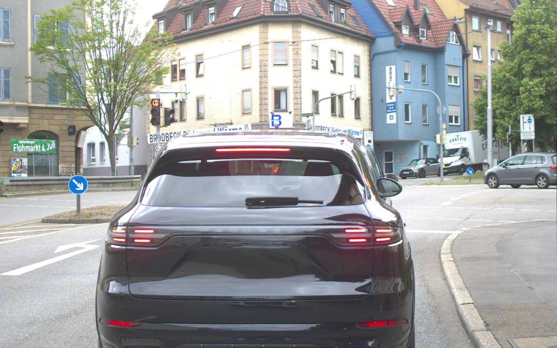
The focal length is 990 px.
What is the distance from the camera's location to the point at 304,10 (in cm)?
6915

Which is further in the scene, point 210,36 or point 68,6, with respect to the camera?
point 210,36

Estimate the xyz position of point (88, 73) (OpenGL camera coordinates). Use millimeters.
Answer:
(-10945, 5583, -57822)

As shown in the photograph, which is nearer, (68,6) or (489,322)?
(489,322)

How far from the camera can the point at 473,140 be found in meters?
76.6

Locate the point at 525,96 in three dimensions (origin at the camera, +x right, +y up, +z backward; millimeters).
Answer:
(16270, 4833, -64959)

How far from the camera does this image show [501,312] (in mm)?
8713

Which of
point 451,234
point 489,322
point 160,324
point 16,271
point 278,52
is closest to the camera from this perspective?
point 160,324

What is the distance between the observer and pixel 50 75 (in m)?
56.5

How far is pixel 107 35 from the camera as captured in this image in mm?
49812

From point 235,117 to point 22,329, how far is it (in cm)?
6407

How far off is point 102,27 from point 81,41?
6.39 metres

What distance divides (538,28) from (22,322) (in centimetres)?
5973

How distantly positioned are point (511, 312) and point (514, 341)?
1.19 meters

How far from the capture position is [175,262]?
5647mm

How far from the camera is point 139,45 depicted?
53.1 m

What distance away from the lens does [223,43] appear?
7341 centimetres

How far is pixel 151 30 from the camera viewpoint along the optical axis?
49.6 meters

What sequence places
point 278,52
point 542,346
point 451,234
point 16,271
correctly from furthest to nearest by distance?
1. point 278,52
2. point 451,234
3. point 16,271
4. point 542,346

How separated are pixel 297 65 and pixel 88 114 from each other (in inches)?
678

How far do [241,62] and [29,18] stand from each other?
2018 centimetres

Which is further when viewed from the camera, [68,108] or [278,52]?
[278,52]

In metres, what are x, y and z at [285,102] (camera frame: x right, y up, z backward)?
(0.62, 5.04, -74.35)
